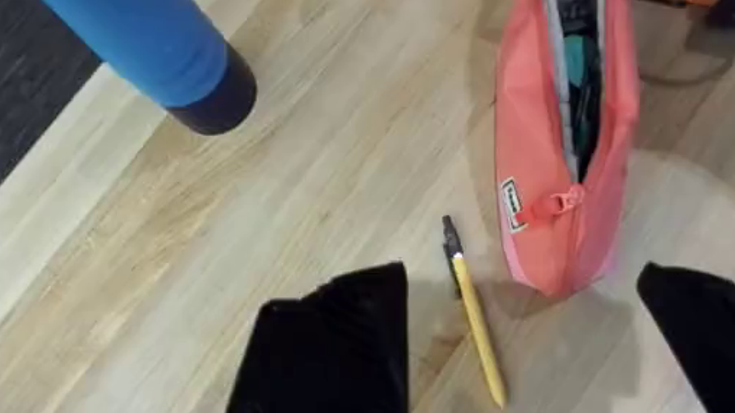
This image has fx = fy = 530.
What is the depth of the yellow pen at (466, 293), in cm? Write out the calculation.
Real span ≈ 14.7 cm
Endpoints: (443, 218), (503, 407)
Span in the image = √((503 − 443)² + (407 − 218)²) = 198 px
Depth = focal length × real span ÷ span in the image = 530 × 14.7 ÷ 198 = 39.3 cm
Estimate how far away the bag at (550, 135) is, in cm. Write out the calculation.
Real span ≈ 9.0 cm
Endpoints: (496, 135), (631, 135)
Span in the image = 631 − 496 = 135 px
Depth = focal length × real span ÷ span in the image = 530 × 9.0 ÷ 135 = 35.3 cm
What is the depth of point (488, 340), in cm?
38.7
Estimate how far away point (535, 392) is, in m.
0.383
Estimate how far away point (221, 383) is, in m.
0.411
